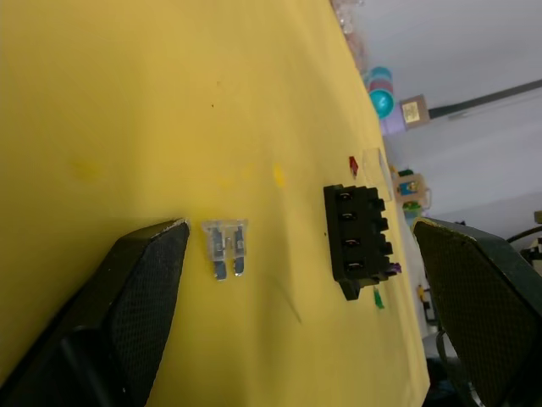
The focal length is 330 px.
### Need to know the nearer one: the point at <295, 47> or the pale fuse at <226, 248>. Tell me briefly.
The pale fuse at <226, 248>.

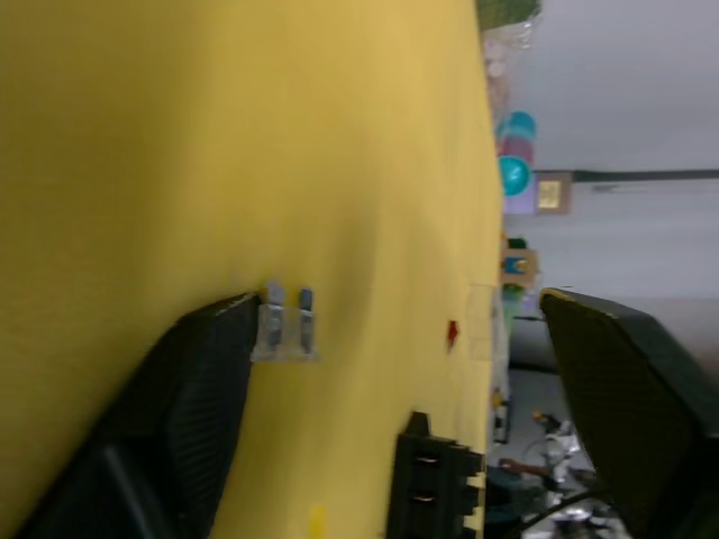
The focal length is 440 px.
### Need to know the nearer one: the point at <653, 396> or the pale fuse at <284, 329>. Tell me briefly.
The point at <653, 396>.

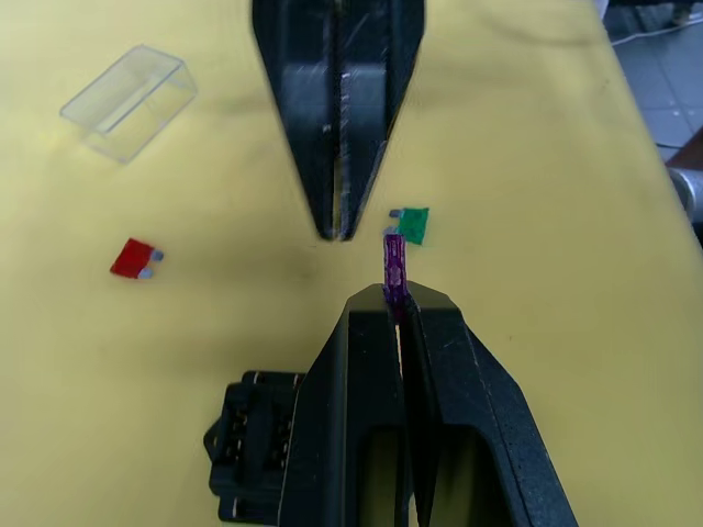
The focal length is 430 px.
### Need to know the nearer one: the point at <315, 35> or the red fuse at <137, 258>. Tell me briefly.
The point at <315, 35>.

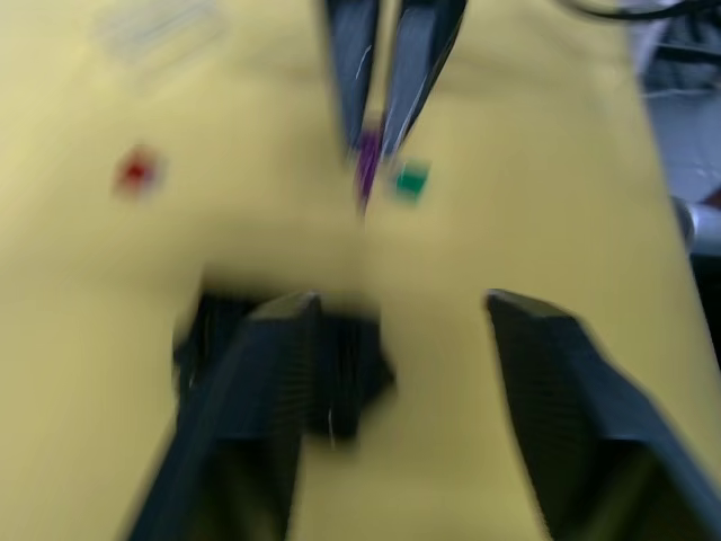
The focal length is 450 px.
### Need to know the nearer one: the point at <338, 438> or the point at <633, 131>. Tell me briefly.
The point at <338, 438>.

